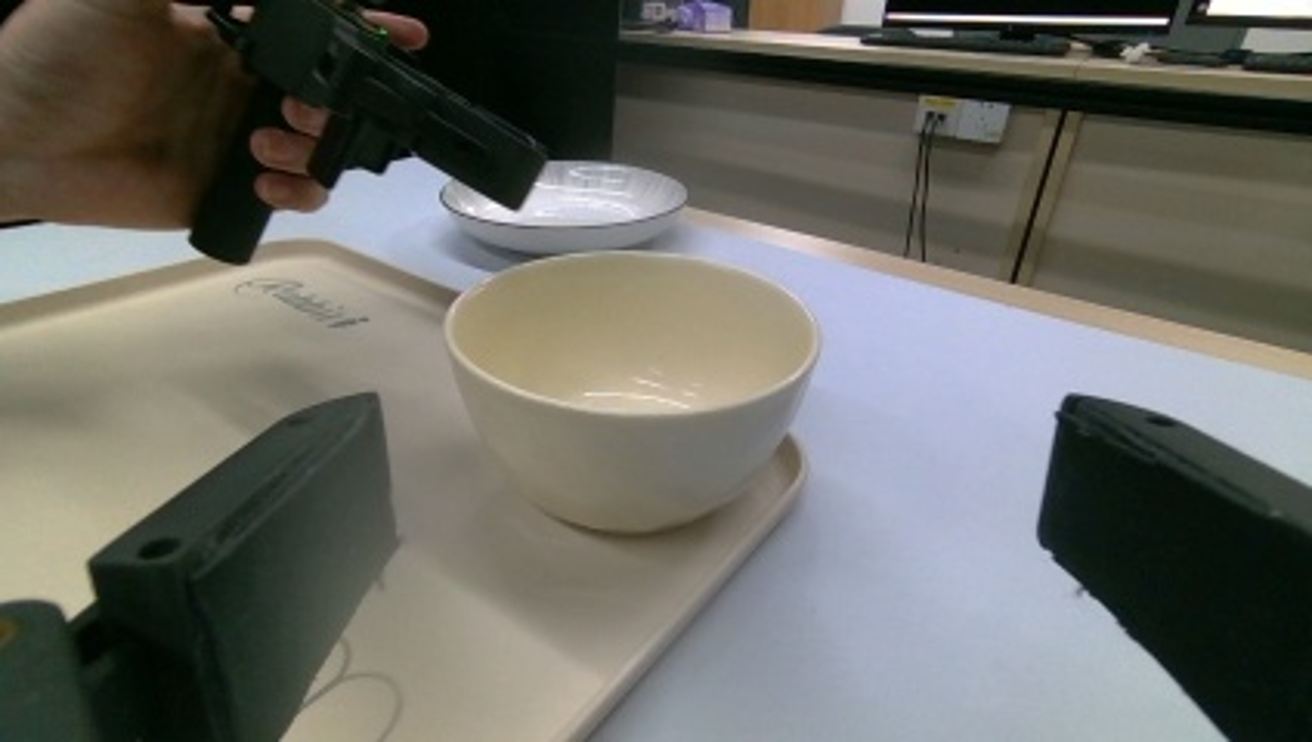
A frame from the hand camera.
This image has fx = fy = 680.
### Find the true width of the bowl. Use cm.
The bowl: about 10.2 centimeters.

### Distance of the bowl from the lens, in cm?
It's roughly 29.4 centimeters from the lens.

